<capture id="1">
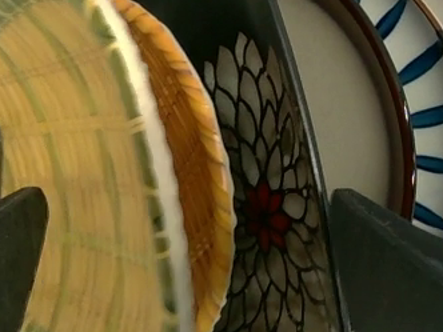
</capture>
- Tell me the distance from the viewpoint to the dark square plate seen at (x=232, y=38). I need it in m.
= 0.198
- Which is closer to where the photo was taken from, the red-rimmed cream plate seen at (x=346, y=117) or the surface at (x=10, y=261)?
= surface at (x=10, y=261)
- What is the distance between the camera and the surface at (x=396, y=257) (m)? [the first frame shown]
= 0.100
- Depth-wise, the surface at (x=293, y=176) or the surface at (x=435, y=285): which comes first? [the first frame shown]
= surface at (x=435, y=285)
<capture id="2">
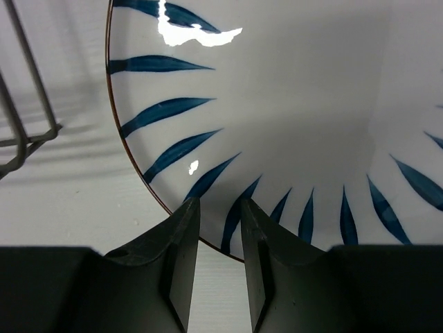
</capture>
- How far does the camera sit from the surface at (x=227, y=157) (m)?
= 0.145
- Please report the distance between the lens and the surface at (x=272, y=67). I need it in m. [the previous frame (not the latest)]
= 0.178
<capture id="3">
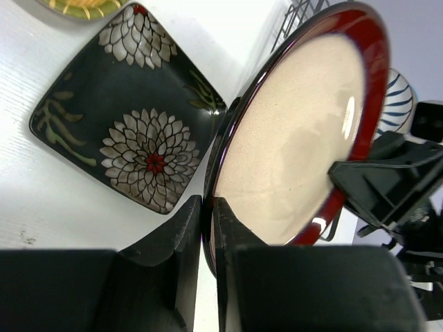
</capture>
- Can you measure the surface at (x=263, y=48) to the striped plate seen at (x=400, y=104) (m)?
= 0.267
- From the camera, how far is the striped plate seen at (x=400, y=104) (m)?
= 0.483
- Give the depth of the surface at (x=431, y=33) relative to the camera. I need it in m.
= 0.538
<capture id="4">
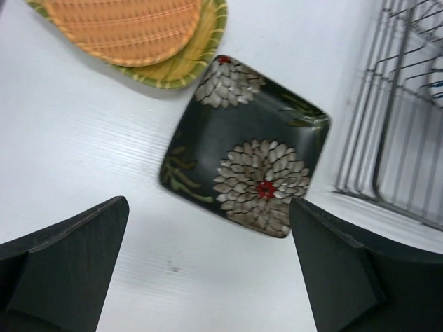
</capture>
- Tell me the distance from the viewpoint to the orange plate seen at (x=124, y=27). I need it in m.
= 0.323
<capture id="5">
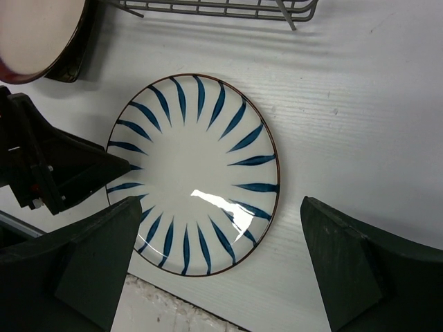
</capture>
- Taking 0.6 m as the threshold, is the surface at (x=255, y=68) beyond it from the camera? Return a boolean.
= false
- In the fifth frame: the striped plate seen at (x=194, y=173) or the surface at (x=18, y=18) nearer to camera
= striped plate seen at (x=194, y=173)
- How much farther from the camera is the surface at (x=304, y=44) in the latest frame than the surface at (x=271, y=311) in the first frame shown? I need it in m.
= 0.036
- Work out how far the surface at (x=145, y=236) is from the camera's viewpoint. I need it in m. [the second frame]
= 0.091
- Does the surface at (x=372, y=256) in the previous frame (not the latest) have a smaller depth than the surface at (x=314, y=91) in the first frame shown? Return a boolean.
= true
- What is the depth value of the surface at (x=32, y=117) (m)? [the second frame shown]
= 0.155
